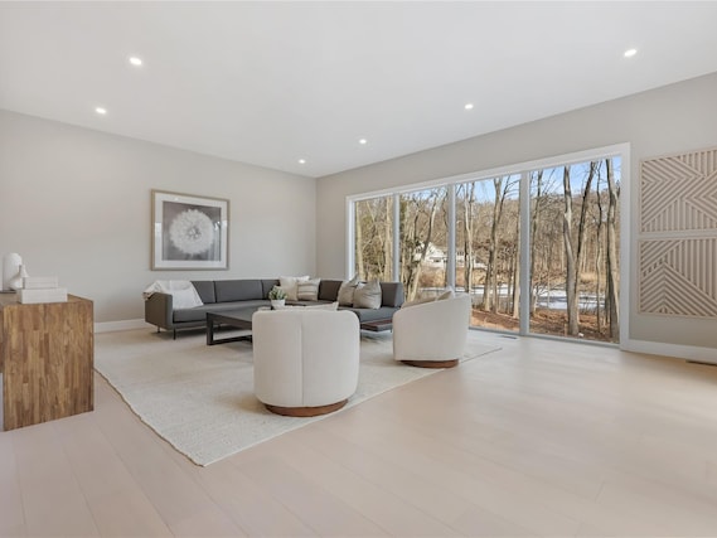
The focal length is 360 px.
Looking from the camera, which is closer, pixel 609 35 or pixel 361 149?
pixel 609 35

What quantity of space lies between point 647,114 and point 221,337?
5809mm

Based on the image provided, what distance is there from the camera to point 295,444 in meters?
2.00

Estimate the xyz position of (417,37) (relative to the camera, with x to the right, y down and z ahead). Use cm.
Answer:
(50, -197, 307)

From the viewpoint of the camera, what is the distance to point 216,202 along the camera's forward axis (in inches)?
250

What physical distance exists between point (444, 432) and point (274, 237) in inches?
228

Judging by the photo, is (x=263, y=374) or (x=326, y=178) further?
(x=326, y=178)

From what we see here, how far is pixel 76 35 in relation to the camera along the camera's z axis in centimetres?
305

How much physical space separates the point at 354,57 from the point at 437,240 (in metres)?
3.39

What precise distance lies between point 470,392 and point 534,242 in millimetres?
2980

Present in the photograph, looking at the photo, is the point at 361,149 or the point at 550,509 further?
the point at 361,149

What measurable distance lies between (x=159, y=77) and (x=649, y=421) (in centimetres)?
507

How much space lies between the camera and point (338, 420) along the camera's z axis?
2317mm

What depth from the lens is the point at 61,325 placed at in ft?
7.70

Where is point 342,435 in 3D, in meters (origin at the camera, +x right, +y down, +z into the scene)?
(-0.09, 0.97, 2.11)

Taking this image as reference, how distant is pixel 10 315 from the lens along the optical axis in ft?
7.15

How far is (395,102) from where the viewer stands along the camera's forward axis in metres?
4.31

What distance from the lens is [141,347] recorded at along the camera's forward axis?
13.9ft

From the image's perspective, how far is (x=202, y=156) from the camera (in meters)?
6.23

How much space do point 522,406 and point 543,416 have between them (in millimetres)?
182

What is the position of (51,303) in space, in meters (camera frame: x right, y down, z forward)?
(-1.96, 0.22, 2.34)

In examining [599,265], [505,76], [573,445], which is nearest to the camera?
[573,445]

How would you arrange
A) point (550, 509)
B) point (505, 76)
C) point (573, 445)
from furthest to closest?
point (505, 76) > point (573, 445) > point (550, 509)
